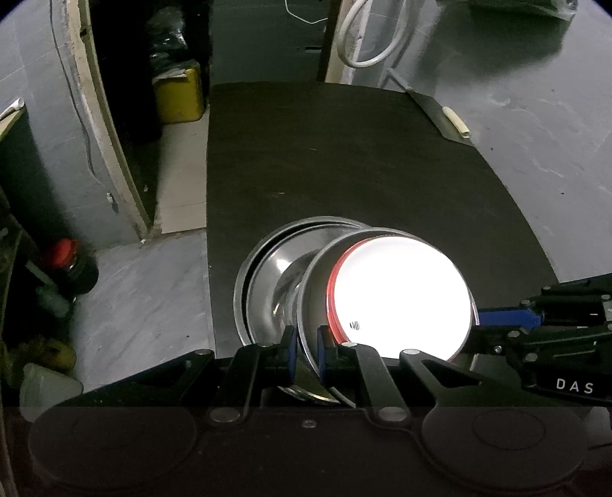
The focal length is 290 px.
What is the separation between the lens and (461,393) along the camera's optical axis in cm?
6.1

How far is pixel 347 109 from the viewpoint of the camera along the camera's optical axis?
427 mm

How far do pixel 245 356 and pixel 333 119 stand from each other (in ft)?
1.327

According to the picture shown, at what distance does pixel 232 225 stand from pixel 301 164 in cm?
12.3

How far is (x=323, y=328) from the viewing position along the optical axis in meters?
0.128

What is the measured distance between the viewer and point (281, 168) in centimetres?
32.7

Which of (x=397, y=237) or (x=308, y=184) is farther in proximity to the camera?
(x=308, y=184)

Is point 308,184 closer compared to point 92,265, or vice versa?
point 308,184

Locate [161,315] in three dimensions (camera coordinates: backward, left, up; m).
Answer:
(-0.908, 0.532, -0.199)

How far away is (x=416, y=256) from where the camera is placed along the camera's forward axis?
5.96 inches

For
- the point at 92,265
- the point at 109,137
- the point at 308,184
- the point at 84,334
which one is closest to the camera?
the point at 308,184

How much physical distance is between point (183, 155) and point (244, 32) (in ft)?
2.495

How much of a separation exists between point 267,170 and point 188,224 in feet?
3.032

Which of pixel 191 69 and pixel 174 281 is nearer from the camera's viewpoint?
pixel 174 281

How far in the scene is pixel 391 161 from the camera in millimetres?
368

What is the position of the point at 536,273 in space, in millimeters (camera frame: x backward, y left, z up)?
(-311, -327, -19)

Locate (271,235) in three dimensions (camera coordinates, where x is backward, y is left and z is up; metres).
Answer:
(-0.235, 0.031, 0.020)

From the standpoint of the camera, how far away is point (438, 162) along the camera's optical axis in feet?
1.286

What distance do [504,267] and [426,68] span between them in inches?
19.81

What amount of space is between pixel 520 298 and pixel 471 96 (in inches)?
15.58

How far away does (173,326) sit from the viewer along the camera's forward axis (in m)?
0.896

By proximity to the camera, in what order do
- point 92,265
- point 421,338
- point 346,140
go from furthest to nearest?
1. point 92,265
2. point 346,140
3. point 421,338

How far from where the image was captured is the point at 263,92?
1.388 feet
